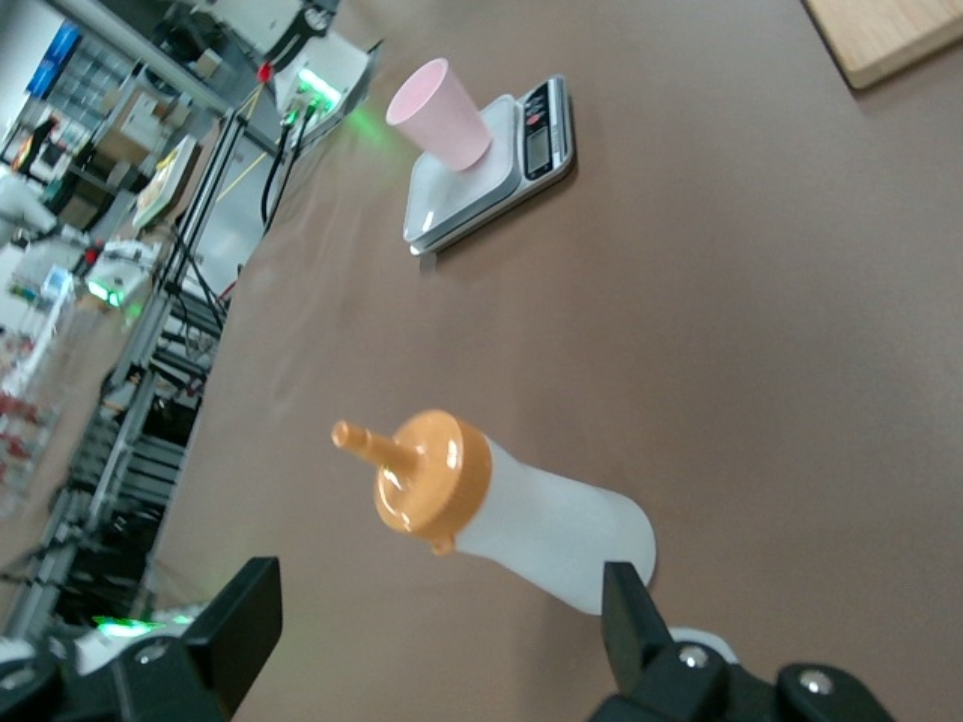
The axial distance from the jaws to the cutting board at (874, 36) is 23.0 centimeters.
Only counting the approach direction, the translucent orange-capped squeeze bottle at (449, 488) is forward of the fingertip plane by 7.1 centimeters.
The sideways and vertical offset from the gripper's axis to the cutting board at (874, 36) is 26.1 centimeters to the right and 24.2 centimeters up.
